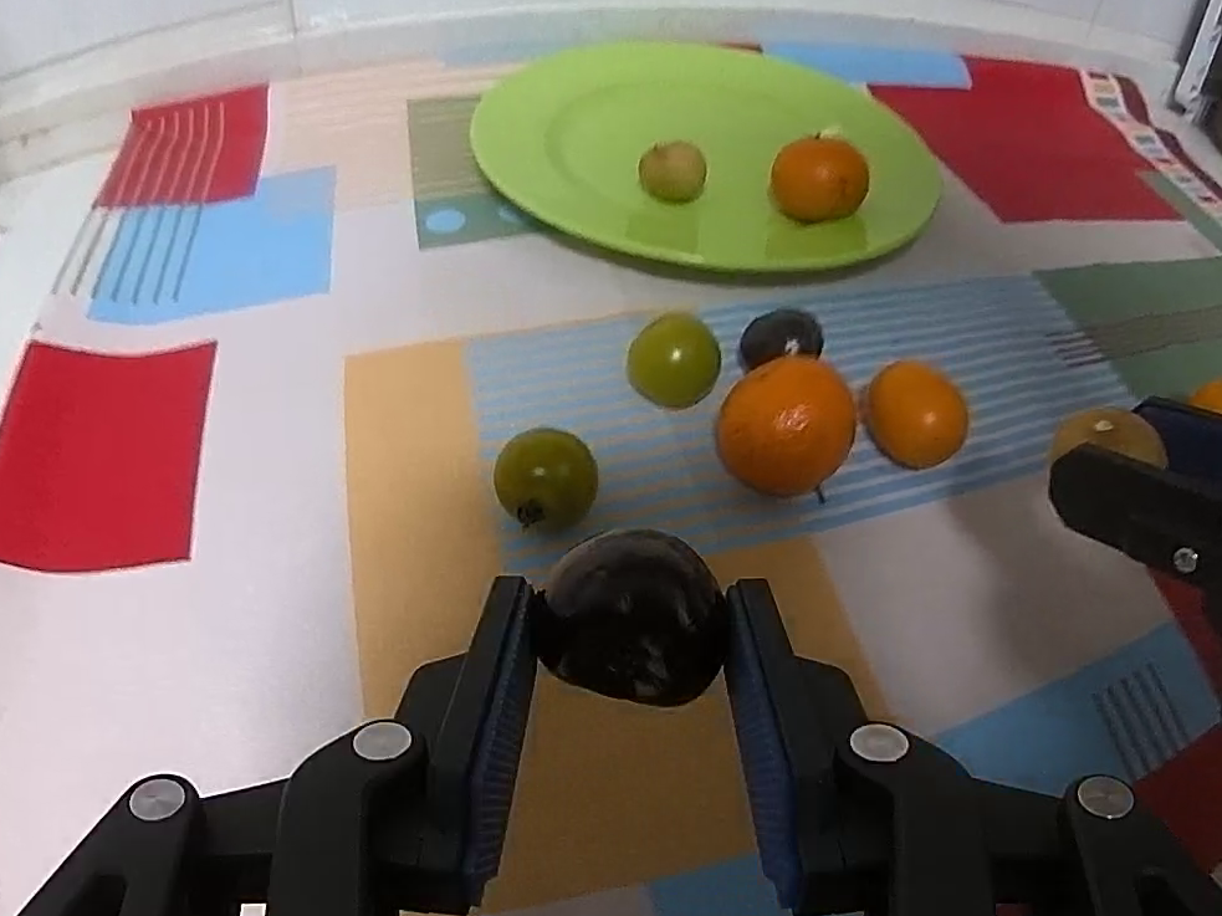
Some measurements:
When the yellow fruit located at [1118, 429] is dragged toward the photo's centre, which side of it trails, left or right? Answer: right
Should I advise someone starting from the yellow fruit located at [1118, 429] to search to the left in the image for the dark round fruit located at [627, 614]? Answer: yes
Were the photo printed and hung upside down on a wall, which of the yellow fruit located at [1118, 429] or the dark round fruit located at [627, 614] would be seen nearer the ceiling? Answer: the dark round fruit
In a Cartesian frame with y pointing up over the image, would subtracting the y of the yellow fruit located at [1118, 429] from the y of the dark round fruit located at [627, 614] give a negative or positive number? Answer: negative
